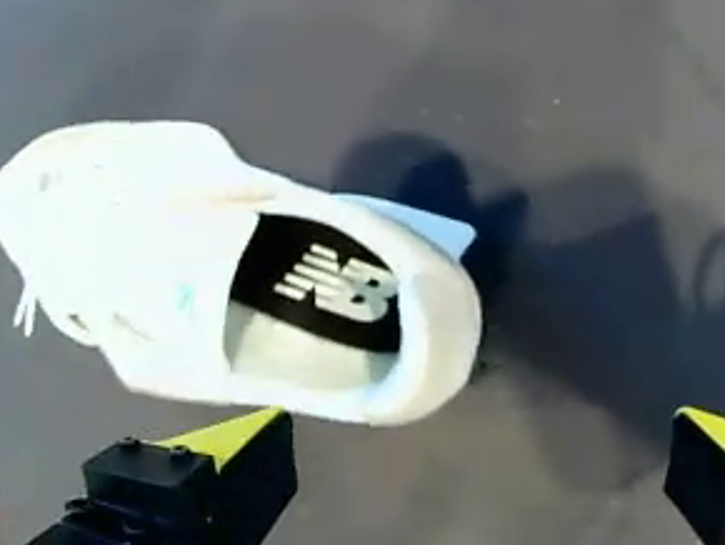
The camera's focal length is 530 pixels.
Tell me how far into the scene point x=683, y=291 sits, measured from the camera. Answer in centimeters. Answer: Somewhere near 25.2 cm.
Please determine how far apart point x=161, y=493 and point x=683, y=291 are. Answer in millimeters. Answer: It comes to 273 mm.
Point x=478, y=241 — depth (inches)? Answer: It's about 10.5 in away.
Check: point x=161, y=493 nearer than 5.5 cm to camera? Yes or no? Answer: No
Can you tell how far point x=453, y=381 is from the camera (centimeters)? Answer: Its depth is about 18.0 cm.
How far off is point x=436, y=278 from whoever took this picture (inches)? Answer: Depth: 7.1 in.
